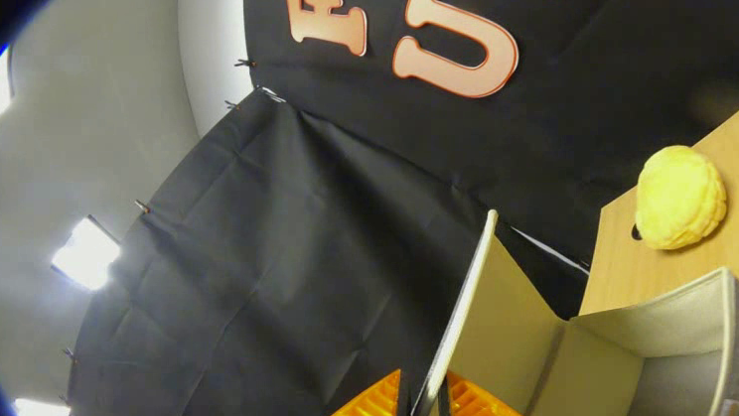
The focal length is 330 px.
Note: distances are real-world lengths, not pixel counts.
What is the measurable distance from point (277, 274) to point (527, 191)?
779 mm

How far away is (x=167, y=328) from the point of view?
778mm

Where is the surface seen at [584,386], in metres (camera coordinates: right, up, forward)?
(0.181, -0.177, 0.195)

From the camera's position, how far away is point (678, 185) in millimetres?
284

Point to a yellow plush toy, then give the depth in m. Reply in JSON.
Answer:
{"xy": [677, 199], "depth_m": 0.282}

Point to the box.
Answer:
(704,362)

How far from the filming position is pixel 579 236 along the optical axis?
0.869 m

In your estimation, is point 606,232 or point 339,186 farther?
point 339,186

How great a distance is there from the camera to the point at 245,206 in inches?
39.94

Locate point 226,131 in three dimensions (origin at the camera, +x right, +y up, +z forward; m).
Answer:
(-0.577, 0.354, 1.187)

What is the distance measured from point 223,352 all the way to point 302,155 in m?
0.752

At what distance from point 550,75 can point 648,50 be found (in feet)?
0.795

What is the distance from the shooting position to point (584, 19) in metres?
0.422

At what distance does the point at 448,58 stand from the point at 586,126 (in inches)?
15.07

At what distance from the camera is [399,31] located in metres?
0.727

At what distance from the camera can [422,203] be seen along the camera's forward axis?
96.5cm

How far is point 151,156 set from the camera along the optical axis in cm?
229.5

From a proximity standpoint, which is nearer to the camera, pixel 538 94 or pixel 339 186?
pixel 538 94

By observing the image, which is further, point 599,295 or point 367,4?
point 367,4
